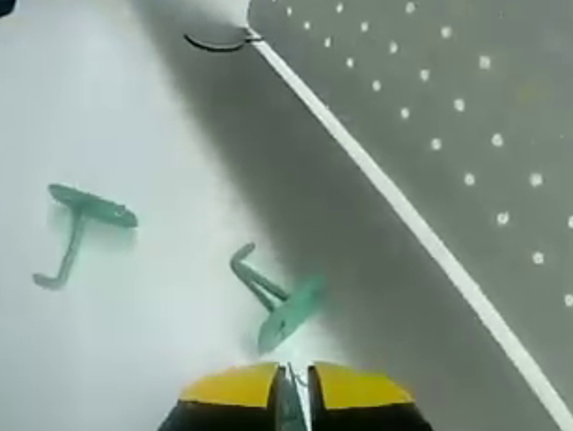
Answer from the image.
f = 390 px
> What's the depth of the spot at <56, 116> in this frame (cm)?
Around 20.3 cm.
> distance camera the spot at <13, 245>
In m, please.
Roughly 0.146 m.
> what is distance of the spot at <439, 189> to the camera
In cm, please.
Depth: 19.5 cm.
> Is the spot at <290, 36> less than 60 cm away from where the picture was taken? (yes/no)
Yes.
